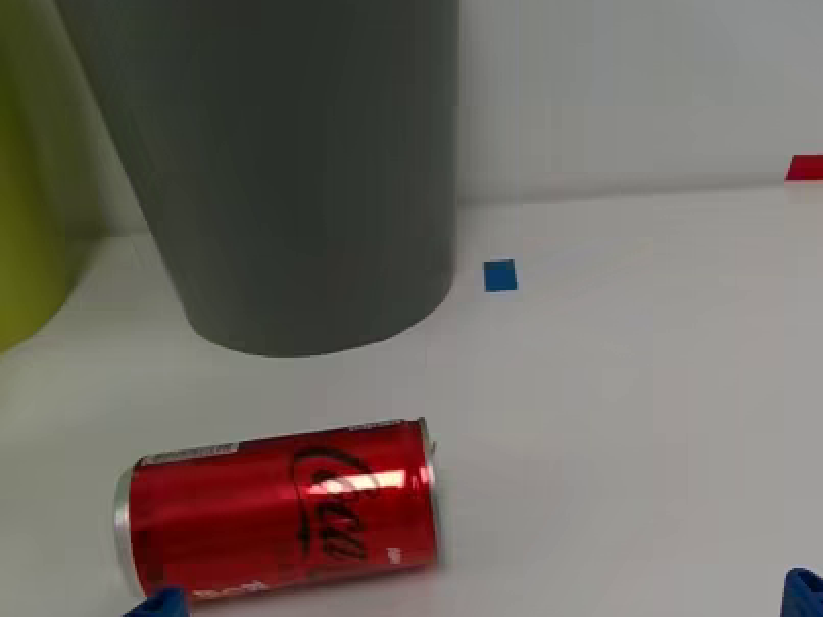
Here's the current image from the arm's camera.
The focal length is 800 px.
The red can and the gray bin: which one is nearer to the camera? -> red can
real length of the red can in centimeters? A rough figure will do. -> 10
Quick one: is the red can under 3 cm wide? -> Nope.
